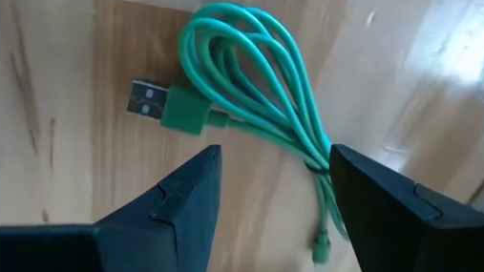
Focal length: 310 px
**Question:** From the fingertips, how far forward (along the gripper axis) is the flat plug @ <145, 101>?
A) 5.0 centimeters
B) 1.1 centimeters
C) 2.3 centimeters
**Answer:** B) 1.1 centimeters

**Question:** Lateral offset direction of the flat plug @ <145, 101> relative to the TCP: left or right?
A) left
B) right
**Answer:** A) left

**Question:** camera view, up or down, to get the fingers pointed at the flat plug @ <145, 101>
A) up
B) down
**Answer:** A) up

